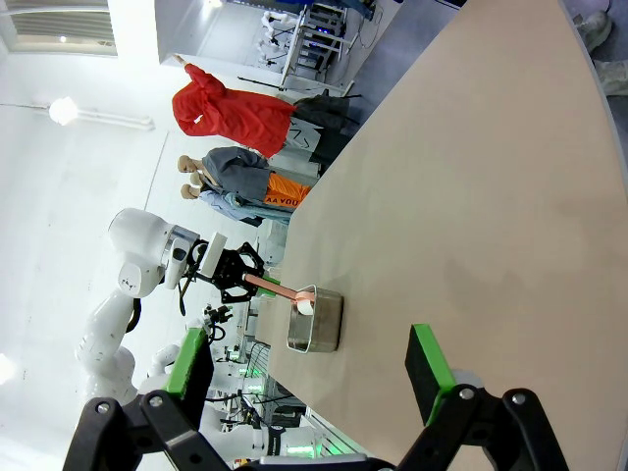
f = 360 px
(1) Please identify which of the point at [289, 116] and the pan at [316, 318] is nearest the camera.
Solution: The pan at [316, 318]
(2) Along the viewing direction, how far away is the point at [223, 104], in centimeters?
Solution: 232.3 cm
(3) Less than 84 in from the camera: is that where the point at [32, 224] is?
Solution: No
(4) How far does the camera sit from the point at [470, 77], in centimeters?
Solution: 37.0 cm
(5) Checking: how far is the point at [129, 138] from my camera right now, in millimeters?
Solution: 4348 mm
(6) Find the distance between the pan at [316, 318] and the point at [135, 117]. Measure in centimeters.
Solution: 475.3 cm
